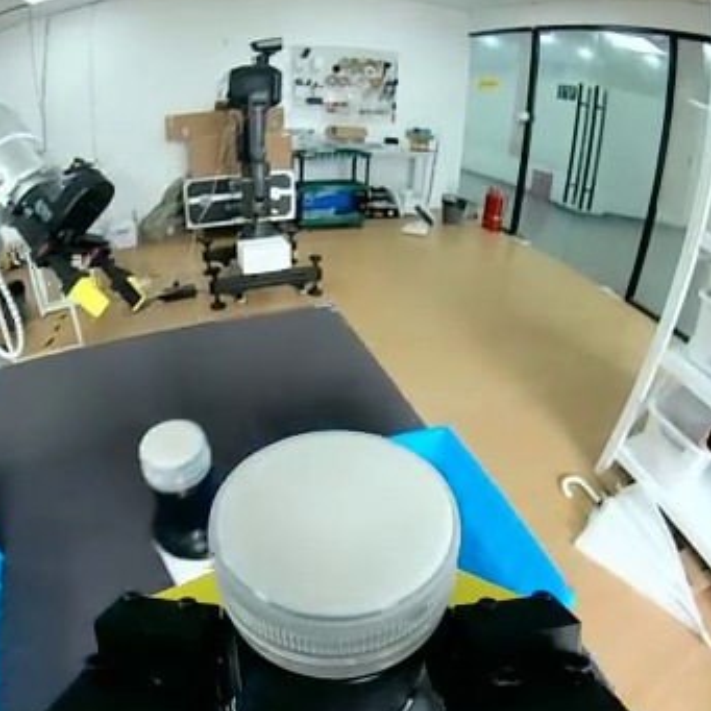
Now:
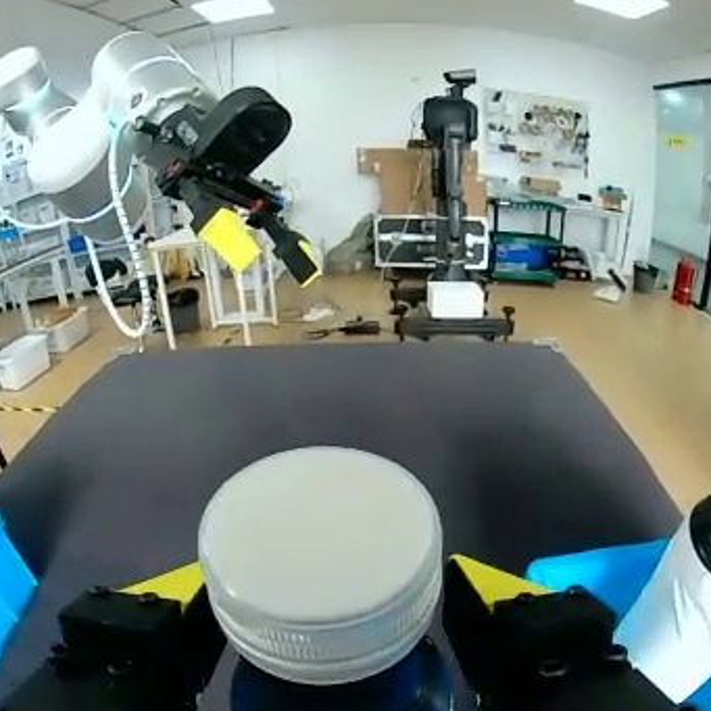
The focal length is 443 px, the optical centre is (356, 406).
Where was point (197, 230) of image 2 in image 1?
[68, 292]
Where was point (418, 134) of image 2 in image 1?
[224, 98]
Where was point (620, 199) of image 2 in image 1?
[427, 139]
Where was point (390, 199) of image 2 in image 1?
[198, 162]
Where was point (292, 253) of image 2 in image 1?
[126, 286]
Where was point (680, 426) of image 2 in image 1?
[489, 345]
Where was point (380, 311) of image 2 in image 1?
[195, 273]
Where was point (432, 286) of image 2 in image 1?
[242, 245]
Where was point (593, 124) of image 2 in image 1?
[402, 71]
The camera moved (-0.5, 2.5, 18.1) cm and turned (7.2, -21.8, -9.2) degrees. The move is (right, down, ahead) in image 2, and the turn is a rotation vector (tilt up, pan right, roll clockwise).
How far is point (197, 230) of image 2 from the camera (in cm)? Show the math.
Same point in image 1: (68, 292)
Lens distortion: too large to triangulate
Estimated depth: about 26.6 cm
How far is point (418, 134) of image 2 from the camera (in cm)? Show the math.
Same point in image 1: (224, 98)
Lens distortion: too large to triangulate
Estimated depth: about 360.6 cm
